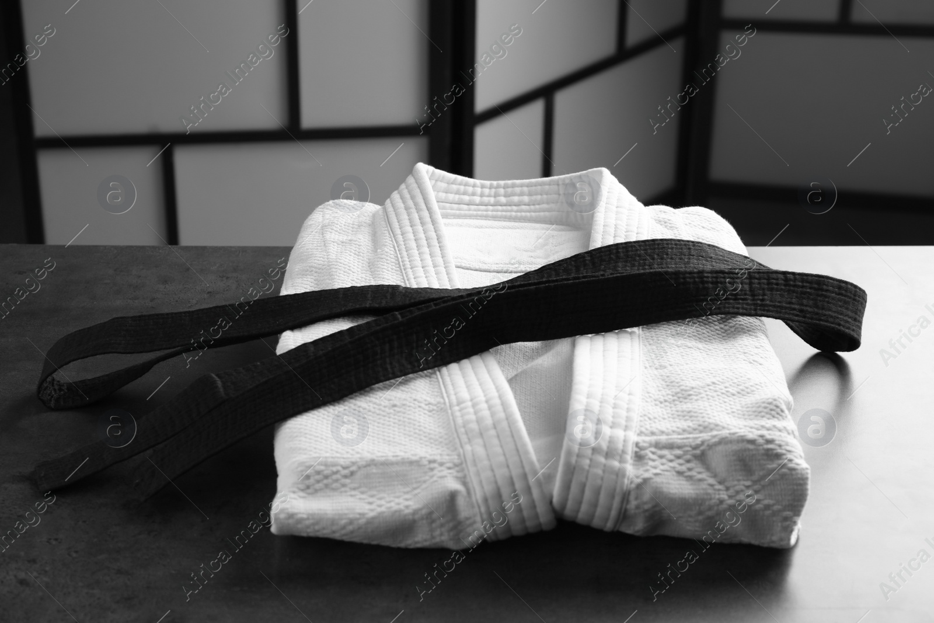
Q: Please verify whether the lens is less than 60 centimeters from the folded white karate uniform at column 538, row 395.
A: No.
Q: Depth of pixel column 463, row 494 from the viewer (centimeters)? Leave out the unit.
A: 89.5
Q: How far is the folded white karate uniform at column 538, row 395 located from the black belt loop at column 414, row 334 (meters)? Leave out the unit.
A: 0.101
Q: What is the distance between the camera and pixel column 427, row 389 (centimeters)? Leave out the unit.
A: 96.5
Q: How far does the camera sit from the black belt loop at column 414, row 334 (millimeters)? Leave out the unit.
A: 1001
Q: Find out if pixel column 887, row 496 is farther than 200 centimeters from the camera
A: No.
